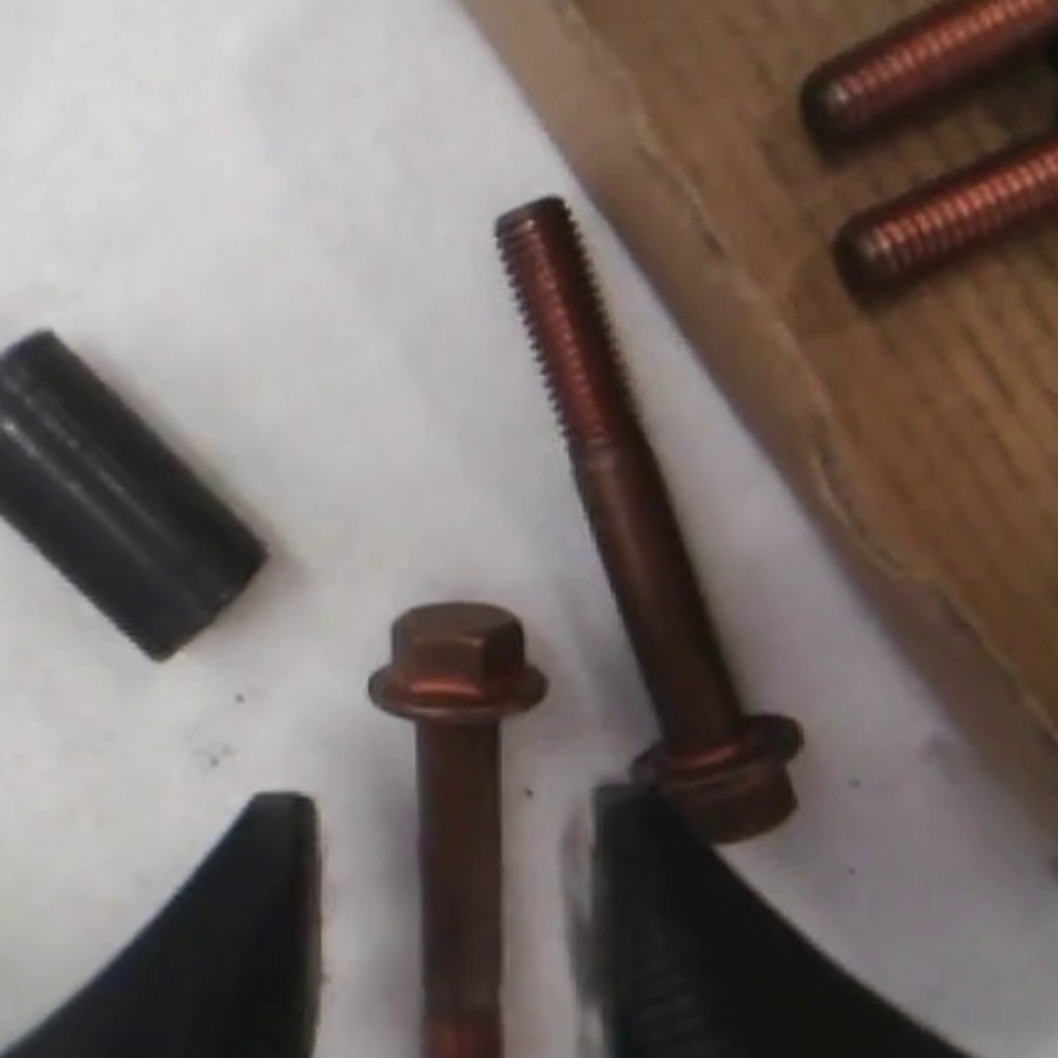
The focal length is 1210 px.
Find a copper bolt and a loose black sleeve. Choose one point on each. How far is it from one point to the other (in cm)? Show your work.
Copper bolt: at (456, 918), depth ≈ 13.8 cm
Loose black sleeve: at (100, 495), depth ≈ 12.5 cm
Offset across the image ≈ 6.0 cm
Depth offset = 13.8 - 12.5 = 1.3 cm
Distance = √(offset across the image² + depth offset²) = √(6.0² + 1.3²) = 6.1 cm
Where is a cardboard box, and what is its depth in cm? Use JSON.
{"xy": [943, 418], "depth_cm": 14.5}
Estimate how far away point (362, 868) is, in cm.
14.7
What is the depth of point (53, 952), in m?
0.144
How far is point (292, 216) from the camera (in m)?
0.136
